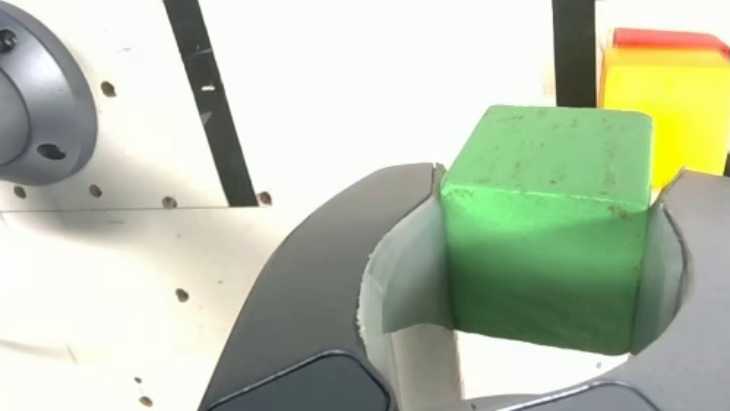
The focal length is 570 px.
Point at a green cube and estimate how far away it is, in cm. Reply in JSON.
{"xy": [517, 234], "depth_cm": 10.4}
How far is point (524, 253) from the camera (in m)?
0.105
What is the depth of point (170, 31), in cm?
29.0
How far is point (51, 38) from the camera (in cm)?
30.3
